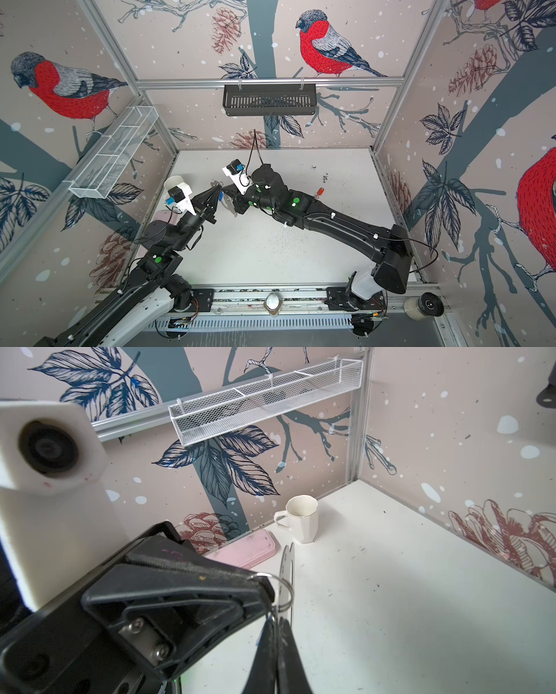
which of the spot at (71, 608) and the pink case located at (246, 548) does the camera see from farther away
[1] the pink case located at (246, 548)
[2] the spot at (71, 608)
[1]
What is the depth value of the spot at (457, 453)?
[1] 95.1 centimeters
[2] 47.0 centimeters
[2]
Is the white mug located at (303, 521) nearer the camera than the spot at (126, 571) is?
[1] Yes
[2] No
[2]
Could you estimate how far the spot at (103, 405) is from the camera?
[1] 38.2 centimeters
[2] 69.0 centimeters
[1]
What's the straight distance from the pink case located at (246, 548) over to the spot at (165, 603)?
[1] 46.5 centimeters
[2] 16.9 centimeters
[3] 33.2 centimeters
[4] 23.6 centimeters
[1]
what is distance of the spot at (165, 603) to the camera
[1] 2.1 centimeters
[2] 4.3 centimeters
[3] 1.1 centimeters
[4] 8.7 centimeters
[4]
